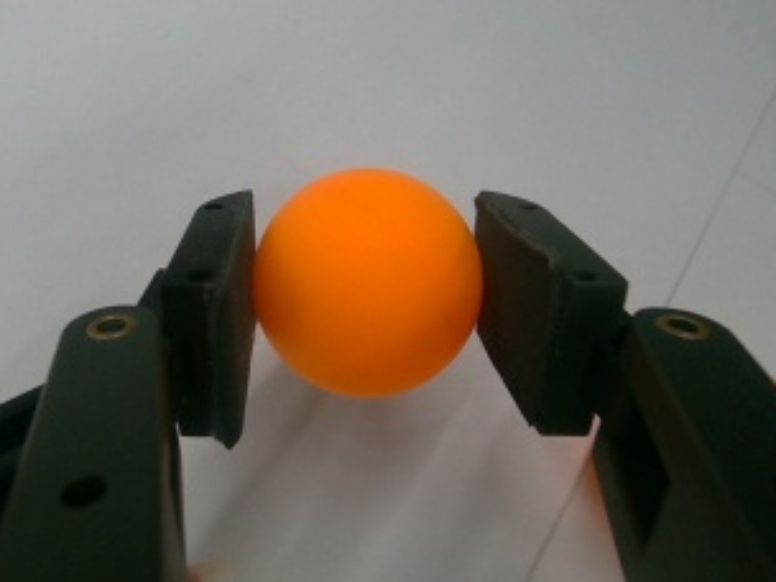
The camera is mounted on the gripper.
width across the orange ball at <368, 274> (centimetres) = 4
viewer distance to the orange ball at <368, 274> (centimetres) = 9
